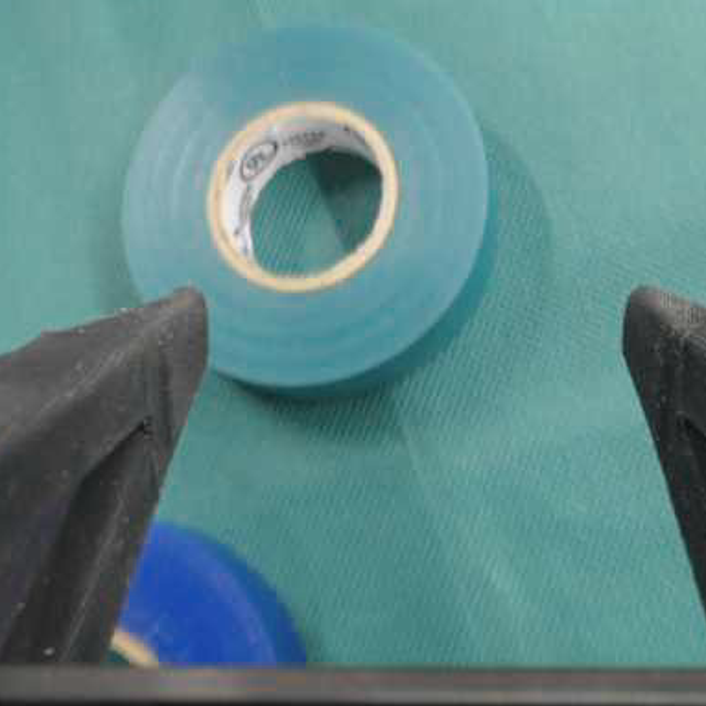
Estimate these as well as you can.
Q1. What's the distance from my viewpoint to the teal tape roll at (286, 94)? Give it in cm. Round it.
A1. 23 centimetres

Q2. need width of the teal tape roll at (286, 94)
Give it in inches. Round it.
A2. 3 inches

